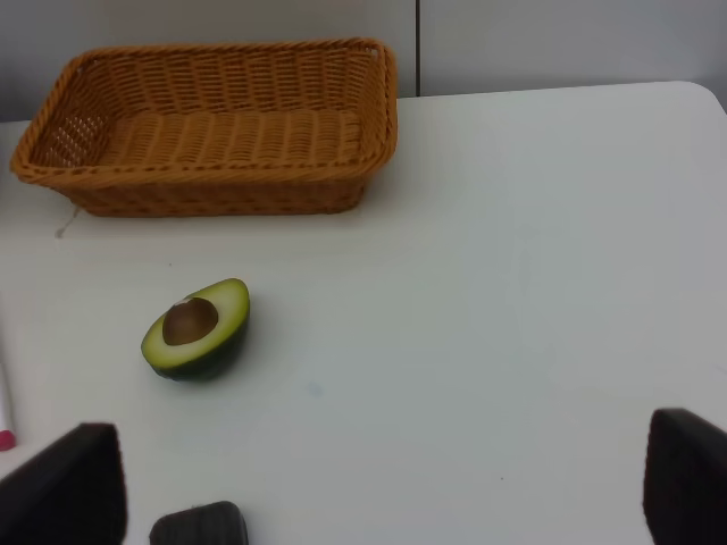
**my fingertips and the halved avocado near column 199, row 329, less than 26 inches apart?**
yes

